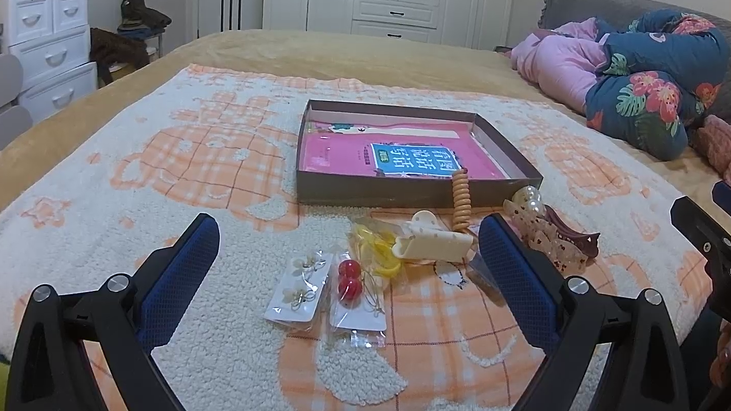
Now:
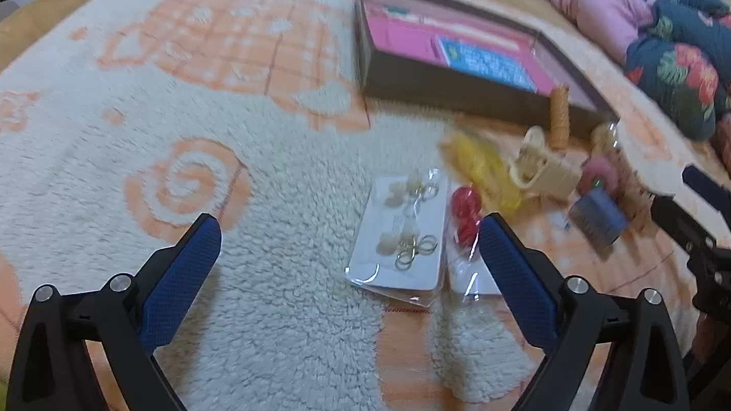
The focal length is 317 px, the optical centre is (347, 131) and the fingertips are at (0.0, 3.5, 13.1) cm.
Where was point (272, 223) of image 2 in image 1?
[222, 285]
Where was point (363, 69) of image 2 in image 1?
[297, 184]
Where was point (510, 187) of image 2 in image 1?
[392, 258]
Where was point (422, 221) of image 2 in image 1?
[311, 282]
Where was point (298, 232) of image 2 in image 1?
[237, 290]
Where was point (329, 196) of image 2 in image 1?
[260, 270]
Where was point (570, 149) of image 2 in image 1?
[474, 218]
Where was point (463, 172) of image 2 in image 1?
[355, 250]
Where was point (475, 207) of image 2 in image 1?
[354, 273]
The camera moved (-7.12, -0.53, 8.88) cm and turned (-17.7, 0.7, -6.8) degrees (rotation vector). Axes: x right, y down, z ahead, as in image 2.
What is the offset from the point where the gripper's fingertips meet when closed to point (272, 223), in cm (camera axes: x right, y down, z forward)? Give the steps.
Same point in image 1: (222, 285)
Lens distortion: too large to triangulate
Depth by eye ≈ 14.0 cm
Right of the camera ≈ -3.4 cm
Down from the camera ≈ 4.3 cm
Offset = (right, down, depth) − fingertips = (-3.4, 4.3, 14.0) − (0.0, 3.5, 13.1) = (-3.4, 0.8, 0.9) cm
Between the fingers? maybe
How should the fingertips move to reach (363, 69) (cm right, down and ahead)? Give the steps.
Same point in image 1: (297, 184)
Lens distortion: small
With the camera's turn undone = (297, 184) rotated by (17.7, -0.7, 6.8) degrees = (293, 79)
Shift in x = 293 − 363 = -70 px
Pixels from centre = 293 − 347 = -54 px
Depth = (focal length × move right − pixels from centre × move ahead) / shift = (317 × (-7.12) − (-54) × 8.88) / (-70) = (-2257.04 − (-479.52)) / (-70) = -1777.52 / (-70) = 25.4 cm
Right of the camera = (x − centre x) × depth / focal length = (363 − 347) × 25.4 / 317 = 1.3 cm
Down from the camera = (y − centre y) × depth / focal length = (69 − 131) × 25.4 / 317 = -5.0 cm
Offset = (right, down, depth) − fingertips = (1.3, -5.0, 25.4) − (0.0, 3.5, 13.1) = (1.3, -8.5, 12.3) cm
Between the fingers? no
